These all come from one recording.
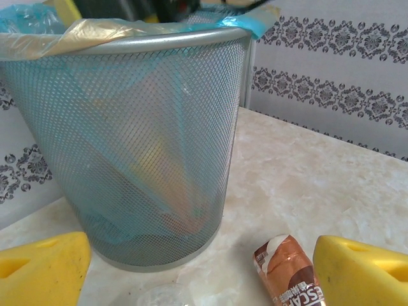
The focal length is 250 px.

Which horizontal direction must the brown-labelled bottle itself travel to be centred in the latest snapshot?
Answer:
left
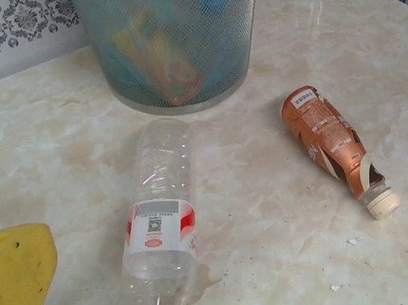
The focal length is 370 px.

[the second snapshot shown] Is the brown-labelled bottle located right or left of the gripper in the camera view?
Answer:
right
